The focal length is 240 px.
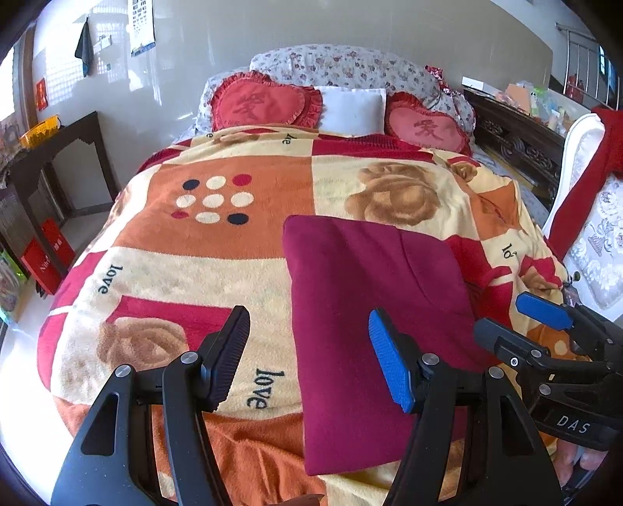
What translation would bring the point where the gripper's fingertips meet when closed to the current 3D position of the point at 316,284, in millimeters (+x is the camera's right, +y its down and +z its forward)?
(8, -7, 86)

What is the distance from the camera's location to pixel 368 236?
26.8 cm

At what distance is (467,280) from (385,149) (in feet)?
1.194

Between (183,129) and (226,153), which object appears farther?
(183,129)

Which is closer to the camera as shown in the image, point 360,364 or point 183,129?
point 360,364

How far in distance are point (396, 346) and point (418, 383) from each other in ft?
0.066

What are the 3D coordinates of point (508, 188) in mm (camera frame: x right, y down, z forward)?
(565, -184, 477)

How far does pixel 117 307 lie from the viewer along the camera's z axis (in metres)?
0.236

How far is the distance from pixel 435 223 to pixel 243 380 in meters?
0.354

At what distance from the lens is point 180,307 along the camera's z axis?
259 millimetres

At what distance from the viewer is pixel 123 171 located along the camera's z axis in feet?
4.210

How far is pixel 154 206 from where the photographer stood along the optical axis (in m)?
0.376

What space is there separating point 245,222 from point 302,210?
0.305 feet

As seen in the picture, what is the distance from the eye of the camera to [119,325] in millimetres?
211

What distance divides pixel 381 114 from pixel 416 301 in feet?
2.909

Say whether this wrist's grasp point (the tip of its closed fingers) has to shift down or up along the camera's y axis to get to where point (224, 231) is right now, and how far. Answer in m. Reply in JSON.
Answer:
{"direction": "up", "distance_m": 0.070}

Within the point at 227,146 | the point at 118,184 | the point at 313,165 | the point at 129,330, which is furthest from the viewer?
the point at 118,184

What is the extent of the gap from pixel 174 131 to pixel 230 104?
679 mm

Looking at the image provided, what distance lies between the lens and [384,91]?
31.69 inches

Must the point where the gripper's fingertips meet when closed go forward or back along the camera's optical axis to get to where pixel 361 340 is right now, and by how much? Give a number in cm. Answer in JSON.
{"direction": "forward", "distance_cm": 5.0}

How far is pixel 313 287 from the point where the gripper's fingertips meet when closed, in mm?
86

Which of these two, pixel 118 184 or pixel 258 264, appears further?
pixel 118 184

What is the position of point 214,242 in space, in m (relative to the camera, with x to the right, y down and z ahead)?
(-0.137, -0.017, 0.334)

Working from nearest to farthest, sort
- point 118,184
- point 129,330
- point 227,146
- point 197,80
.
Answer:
point 129,330 → point 227,146 → point 197,80 → point 118,184

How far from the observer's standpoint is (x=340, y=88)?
80.2cm

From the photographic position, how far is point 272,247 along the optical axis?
335 millimetres

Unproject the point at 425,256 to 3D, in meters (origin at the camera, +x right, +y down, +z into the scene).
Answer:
(0.131, 0.003, 0.246)
